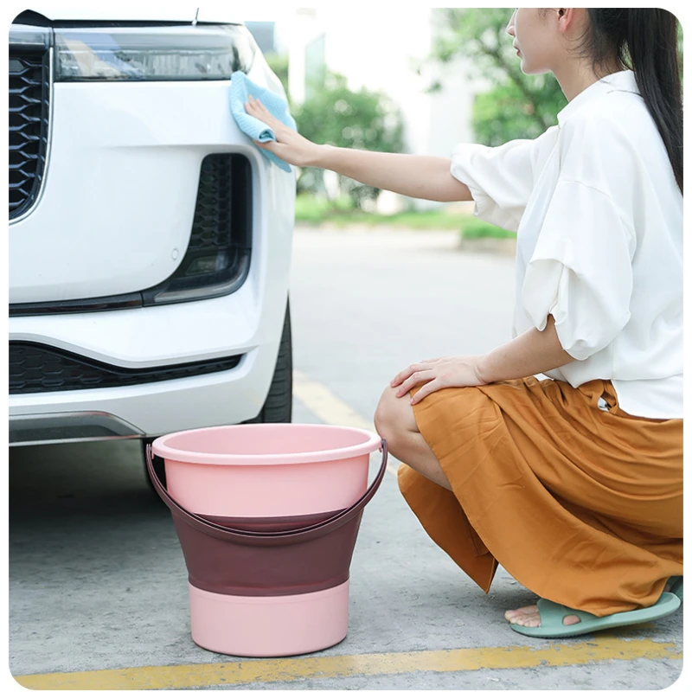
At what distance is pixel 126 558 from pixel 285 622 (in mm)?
728

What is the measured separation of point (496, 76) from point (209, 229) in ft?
47.9

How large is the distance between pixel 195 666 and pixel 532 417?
808mm

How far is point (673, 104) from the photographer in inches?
85.5

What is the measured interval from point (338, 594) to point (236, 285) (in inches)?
30.3

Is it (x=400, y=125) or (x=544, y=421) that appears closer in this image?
(x=544, y=421)

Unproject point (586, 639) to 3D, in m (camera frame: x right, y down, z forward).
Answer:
(0.48, 0.59, 2.18)

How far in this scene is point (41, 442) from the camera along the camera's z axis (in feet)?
7.70

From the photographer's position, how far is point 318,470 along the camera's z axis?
2.00 m

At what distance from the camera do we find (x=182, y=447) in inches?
88.3

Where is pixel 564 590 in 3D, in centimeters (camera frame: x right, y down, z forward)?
(44, 49, 216)

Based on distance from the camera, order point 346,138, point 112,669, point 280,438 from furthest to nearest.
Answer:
point 346,138 > point 280,438 > point 112,669

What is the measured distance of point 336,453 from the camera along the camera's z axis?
6.51 feet

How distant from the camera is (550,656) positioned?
2.08m

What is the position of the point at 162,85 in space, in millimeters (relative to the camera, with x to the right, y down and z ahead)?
(-393, -558, 2318)

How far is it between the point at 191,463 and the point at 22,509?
1.26 metres

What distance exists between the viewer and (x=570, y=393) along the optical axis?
2.20 metres

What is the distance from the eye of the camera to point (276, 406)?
2.84 meters

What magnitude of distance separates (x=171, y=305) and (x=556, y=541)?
971 mm

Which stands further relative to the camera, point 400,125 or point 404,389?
point 400,125

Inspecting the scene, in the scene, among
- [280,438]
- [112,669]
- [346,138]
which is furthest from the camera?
[346,138]

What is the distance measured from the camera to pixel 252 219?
249 centimetres

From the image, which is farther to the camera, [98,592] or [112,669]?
[98,592]
